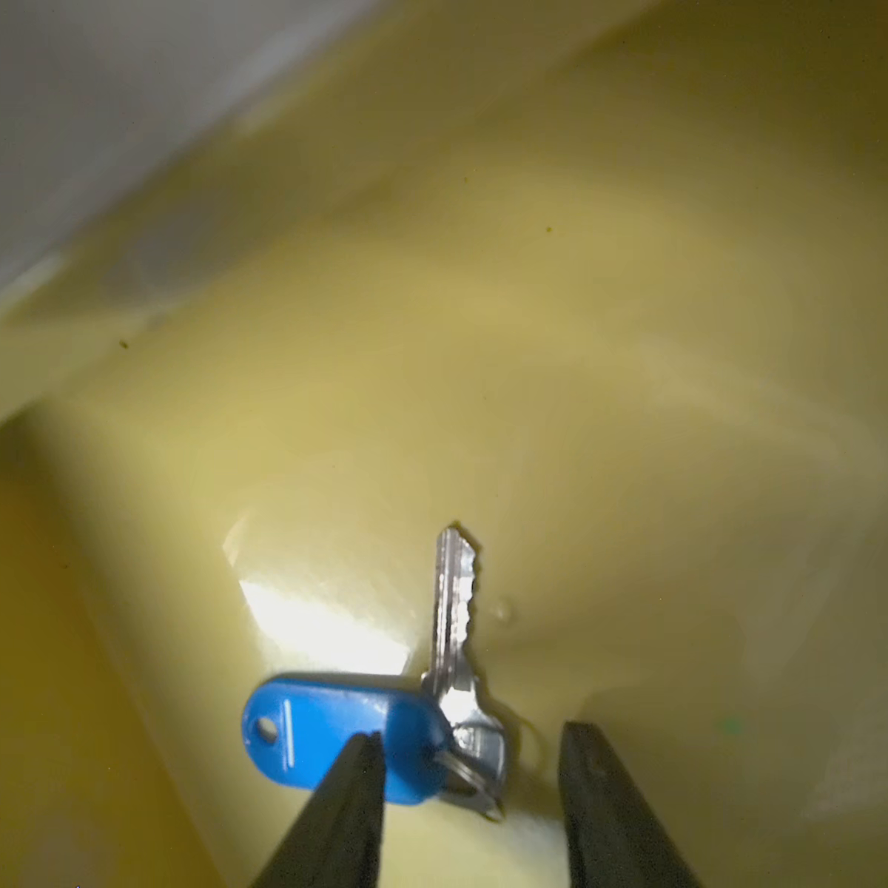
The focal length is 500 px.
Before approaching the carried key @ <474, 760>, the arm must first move 7 mm right and 8 mm down.
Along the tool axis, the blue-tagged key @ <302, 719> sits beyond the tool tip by 10 mm.
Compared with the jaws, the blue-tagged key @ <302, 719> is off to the left.
